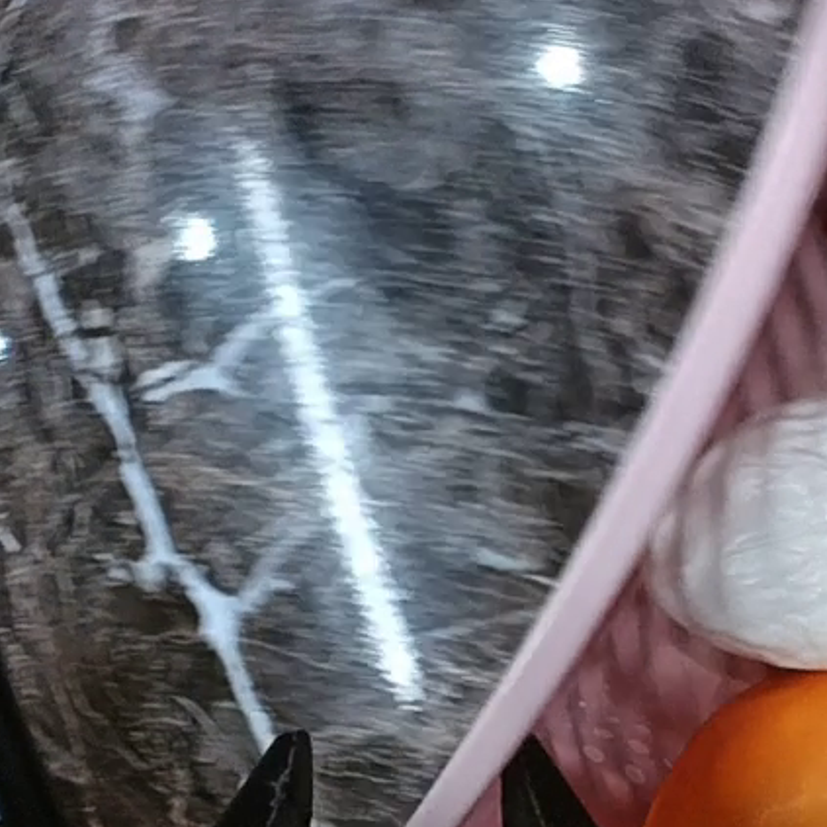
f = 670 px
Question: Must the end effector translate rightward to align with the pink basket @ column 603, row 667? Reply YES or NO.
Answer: YES.

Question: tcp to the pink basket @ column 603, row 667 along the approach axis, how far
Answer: About 1.8 in.

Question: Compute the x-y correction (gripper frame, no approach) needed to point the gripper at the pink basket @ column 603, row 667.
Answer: Right by 1.8 in and down by 1.1 in.

